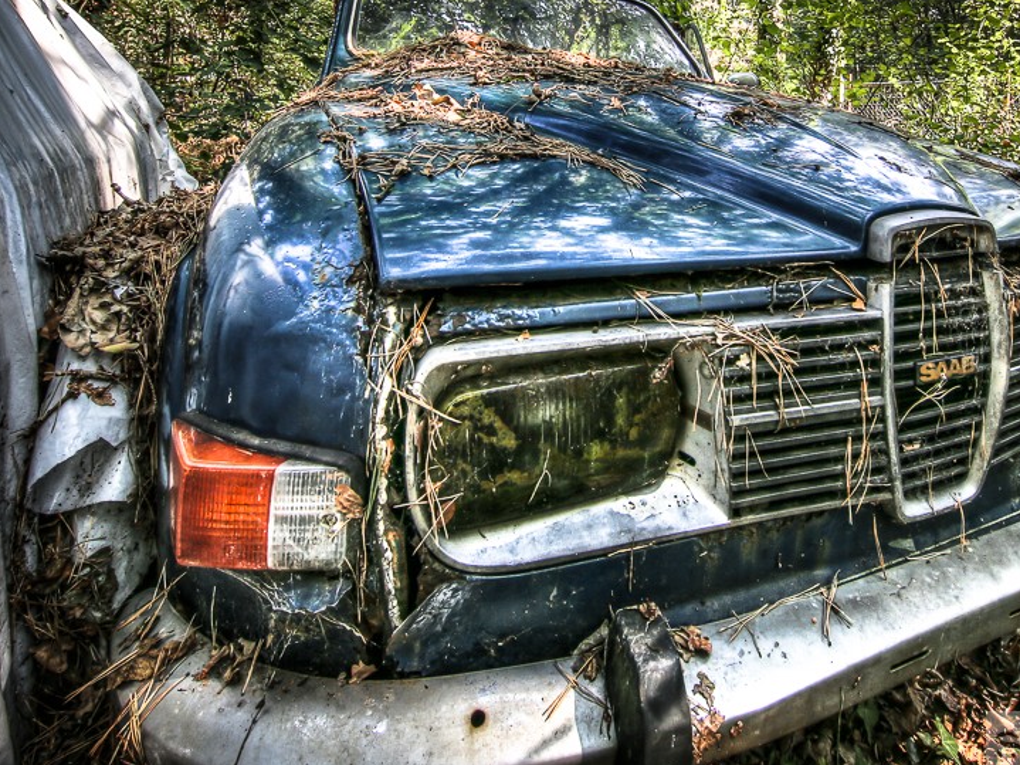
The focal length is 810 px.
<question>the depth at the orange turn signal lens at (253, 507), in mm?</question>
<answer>About 755 millimeters.</answer>
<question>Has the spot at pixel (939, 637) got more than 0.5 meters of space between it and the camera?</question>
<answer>yes</answer>
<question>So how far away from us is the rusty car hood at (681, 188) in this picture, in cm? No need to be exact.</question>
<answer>102 centimeters.</answer>
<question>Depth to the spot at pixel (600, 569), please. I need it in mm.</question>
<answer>Around 812 millimeters.</answer>
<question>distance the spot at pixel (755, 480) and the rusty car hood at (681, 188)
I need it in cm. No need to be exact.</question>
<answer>That's roughly 38 centimeters.</answer>
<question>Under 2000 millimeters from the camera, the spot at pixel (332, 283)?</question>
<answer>yes</answer>
